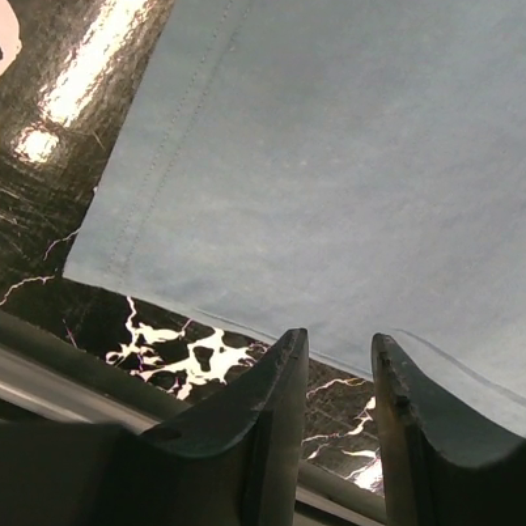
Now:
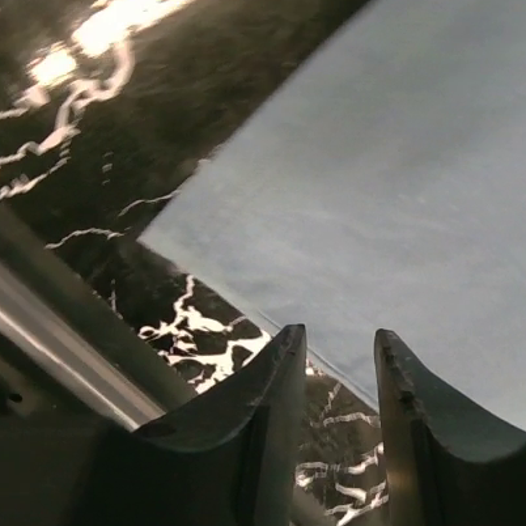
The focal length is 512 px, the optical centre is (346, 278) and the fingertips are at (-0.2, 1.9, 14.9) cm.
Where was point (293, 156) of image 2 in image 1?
[170, 159]
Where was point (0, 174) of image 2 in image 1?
out of view
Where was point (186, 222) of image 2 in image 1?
[98, 249]
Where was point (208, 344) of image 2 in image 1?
[171, 353]
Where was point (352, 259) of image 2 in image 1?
[264, 238]
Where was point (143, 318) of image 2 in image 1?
[103, 346]
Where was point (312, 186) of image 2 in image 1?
[198, 182]
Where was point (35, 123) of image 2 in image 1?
out of view
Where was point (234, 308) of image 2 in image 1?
[177, 313]
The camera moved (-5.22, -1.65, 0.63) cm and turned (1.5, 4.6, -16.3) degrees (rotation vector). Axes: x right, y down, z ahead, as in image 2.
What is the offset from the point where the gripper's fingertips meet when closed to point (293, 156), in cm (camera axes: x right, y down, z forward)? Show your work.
In image 1: (170, 159)
Lens distortion: small
Corrected for the turn = (170, 159) rotated by (-1.5, -4.6, 16.3) degrees = (165, 118)
Disparity in x = 165 − 293 = -128 px
Pixels from centre = 165 − 346 = -181 px
Depth = (focal length × move right − pixels from centre × move ahead) ÷ disparity = (512 × (-5.22) − (-181) × 0.63) ÷ (-128) = (-2672.64 − (-114.03)) ÷ (-128) = -2558.61 ÷ (-128) = 20.0 cm
Right of the camera = (x − centre x) × depth ÷ focal length = (293 − 346) × 20.0 ÷ 512 = -2.1 cm
Down from the camera = (y − centre y) × depth ÷ focal length = (156 − 278) × 20.0 ÷ 512 = -4.8 cm
Offset = (right, down, depth) − fingertips = (-2.1, -4.8, 20.0) − (-0.2, 1.9, 14.9) = (-1.9, -6.7, 5.1) cm
If I closed now, would that point be between the fingertips? no
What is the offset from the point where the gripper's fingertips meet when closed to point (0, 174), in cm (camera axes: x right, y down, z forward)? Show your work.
In image 1: out of view, so can't triangulate
Estimated depth ≈ 19.7 cm
Right of the camera ≈ -13.5 cm
Down from the camera ≈ -4.0 cm
Offset = (right, down, depth) − fingertips = (-13.5, -4.0, 19.7) − (-0.2, 1.9, 14.9) = (-13.3, -5.9, 4.8) cm
If I closed now, would that point be between the fingertips? no
